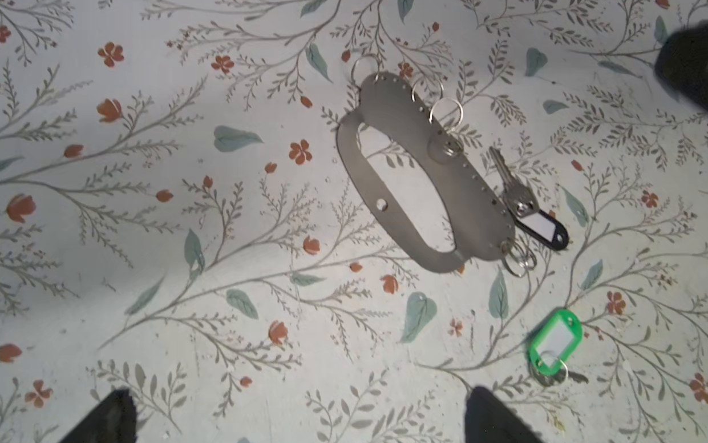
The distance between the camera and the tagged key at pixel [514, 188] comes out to 0.300 meters.
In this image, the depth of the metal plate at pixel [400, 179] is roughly 0.278 meters.
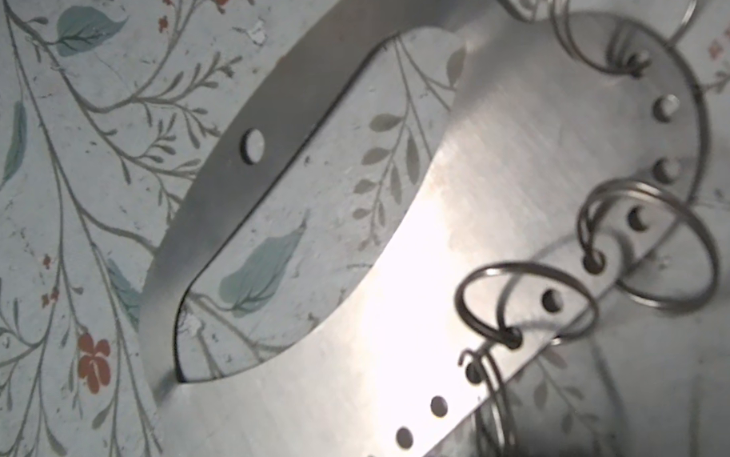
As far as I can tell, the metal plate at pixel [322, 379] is 0.124 meters from the camera.
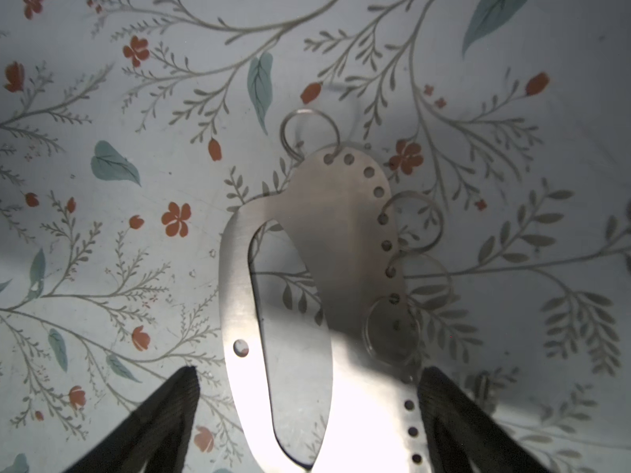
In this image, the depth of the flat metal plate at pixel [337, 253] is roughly 0.114 meters.
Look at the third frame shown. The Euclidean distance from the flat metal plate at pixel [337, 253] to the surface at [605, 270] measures 0.095 meters.
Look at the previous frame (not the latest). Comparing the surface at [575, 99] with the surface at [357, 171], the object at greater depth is the surface at [357, 171].
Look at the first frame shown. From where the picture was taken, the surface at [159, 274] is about 0.215 meters away.
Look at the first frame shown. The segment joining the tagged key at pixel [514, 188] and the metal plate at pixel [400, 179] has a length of 0.086 meters.
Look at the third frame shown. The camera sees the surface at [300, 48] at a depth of 0.113 meters.
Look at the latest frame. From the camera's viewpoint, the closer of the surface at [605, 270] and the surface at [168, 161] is the surface at [605, 270].
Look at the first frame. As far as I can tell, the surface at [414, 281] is 0.264 meters from the camera.
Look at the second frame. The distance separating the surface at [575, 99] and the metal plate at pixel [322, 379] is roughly 0.077 meters.
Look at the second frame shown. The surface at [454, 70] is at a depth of 0.105 meters.
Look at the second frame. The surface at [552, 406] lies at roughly 0.095 meters from the camera.
